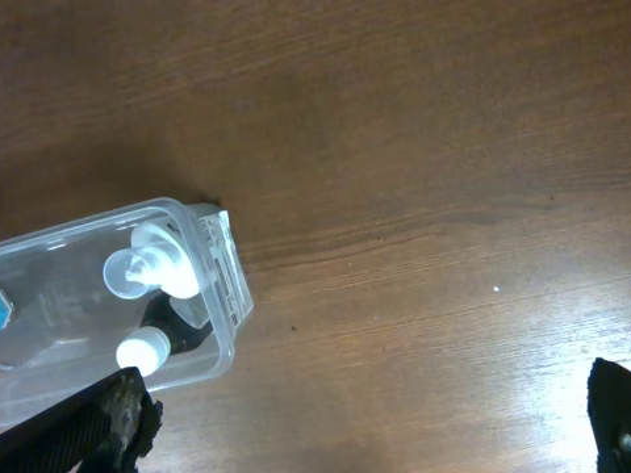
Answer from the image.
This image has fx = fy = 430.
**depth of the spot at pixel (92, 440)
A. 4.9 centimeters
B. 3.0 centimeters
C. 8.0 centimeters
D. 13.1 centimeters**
C. 8.0 centimeters

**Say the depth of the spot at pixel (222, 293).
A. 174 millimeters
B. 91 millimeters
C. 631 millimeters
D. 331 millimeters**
D. 331 millimeters

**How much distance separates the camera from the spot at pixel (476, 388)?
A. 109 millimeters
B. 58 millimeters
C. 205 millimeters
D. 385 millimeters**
D. 385 millimeters

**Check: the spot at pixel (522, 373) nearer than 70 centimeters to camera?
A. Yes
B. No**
A. Yes

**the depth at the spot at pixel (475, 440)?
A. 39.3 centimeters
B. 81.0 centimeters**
A. 39.3 centimeters

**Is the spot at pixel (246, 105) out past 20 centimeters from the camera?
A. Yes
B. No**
A. Yes

